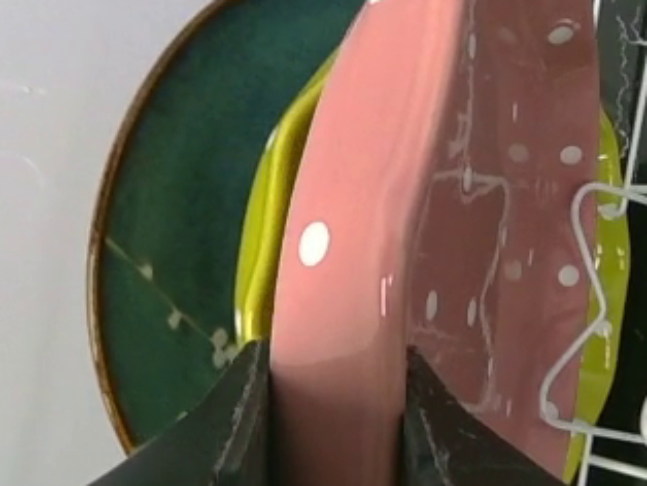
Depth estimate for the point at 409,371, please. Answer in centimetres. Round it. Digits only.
12
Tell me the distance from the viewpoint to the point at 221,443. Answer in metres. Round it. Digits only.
0.09
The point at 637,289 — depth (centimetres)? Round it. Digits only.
33
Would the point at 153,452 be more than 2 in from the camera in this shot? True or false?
True.
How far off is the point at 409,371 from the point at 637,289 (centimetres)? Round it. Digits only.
24
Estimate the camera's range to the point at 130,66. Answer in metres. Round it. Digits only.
0.46
